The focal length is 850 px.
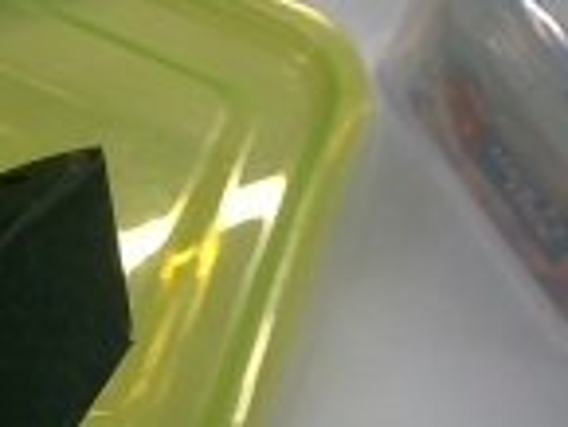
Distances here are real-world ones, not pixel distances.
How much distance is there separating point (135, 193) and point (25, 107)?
26 mm

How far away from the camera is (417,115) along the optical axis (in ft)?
0.759

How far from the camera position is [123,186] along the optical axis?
161 mm

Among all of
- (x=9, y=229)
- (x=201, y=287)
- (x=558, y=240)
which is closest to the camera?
(x=9, y=229)

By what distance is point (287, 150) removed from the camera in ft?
0.544

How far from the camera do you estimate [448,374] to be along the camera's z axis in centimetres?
20.4

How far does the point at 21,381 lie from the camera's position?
83mm

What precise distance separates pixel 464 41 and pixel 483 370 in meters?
0.081

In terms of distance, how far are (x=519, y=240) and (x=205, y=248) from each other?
93 mm

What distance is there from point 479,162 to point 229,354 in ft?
0.313

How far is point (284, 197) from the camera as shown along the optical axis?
6.35 inches

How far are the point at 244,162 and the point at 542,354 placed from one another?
0.099 meters

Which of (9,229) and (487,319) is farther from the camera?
(487,319)

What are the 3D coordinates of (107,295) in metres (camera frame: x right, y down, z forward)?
(-0.019, 0.009, 0.099)

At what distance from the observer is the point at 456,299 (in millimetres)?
213

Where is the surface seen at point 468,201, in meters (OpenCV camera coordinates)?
(0.050, -0.003, 0.224)

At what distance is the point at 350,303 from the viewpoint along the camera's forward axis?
20.6 cm

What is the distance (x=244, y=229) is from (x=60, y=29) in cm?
5.2

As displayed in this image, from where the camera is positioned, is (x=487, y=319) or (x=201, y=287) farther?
(x=487, y=319)

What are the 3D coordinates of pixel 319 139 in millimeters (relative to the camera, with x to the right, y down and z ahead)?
(8, -14, 168)

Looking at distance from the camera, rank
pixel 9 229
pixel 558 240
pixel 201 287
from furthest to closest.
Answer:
pixel 558 240, pixel 201 287, pixel 9 229

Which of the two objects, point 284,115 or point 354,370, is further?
point 354,370

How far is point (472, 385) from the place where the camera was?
0.670 ft
